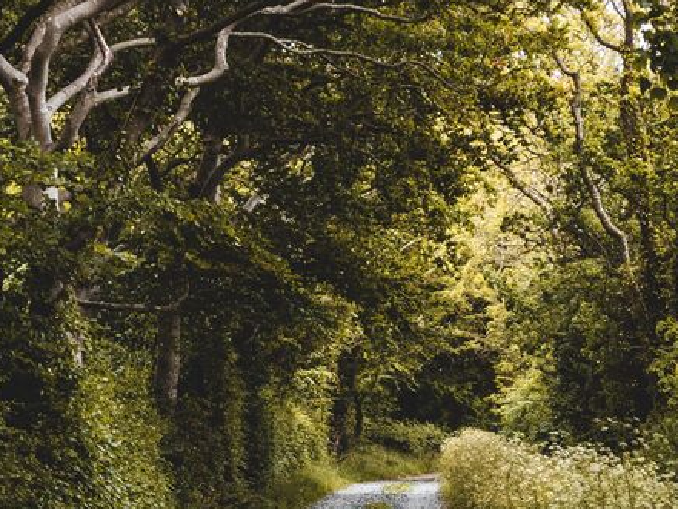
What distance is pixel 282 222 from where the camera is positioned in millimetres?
20164

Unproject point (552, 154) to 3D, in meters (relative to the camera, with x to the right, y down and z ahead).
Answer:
(5.08, -2.34, 21.69)

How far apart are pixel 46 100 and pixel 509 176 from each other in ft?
38.2

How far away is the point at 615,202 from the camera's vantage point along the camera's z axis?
2179 cm

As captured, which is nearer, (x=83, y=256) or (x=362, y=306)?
(x=83, y=256)

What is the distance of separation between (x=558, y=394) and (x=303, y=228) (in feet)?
33.2

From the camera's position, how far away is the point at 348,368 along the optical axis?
44.5 metres

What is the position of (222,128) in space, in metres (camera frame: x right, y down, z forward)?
(-2.42, -2.58, 18.84)

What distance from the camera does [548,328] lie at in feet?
81.1

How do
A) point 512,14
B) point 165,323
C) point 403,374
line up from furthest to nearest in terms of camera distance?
point 403,374
point 165,323
point 512,14

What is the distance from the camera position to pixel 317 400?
3781cm

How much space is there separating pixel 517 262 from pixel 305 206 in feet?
65.9

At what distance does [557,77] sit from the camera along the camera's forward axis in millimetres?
22517

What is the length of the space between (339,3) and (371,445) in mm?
38404

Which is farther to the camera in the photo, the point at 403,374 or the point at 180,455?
the point at 403,374

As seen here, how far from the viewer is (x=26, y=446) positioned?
10366 mm

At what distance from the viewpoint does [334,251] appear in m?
19.3

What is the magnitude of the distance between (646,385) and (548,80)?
7494 millimetres

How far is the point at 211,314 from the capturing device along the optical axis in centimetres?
1843

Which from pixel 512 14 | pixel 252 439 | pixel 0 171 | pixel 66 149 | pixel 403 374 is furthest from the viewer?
pixel 403 374

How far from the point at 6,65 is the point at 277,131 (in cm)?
758

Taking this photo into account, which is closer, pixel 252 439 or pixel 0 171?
pixel 0 171

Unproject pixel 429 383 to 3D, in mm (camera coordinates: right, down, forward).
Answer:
(5585, 8001, 55046)
